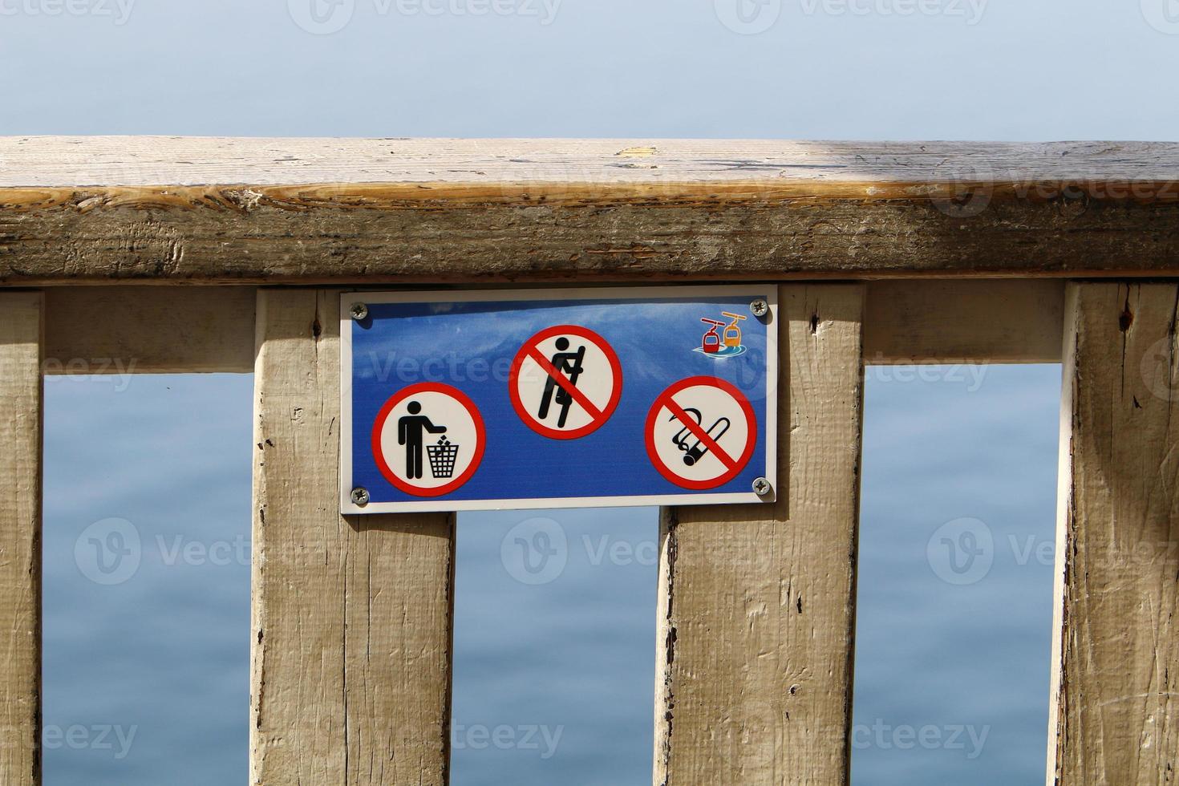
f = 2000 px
What's the distance from my viewpoint to the blue rectangular sign?
A) 526 mm B) 1149 mm C) 2508 mm D) 5475 mm
-> B
Let me know the depth of the point at 670,288.
A) 1144 mm B) 1898 mm
-> A
Check whether the distance from the camera to the point at 865,313 is below 500 mm.
A) No B) Yes
-> A
How far from the point at 525,247 is the blue rectangular sign seen at 557,399?
A) 25 mm B) 95 mm C) 49 mm D) 186 mm
-> B
Quick one: depth of the point at 755,491?
A) 1165 mm B) 2075 mm
-> A
Work out how far the point at 525,247 is from the camera's viewpoint.
A) 640 mm B) 370 mm C) 214 mm D) 1107 mm
-> D
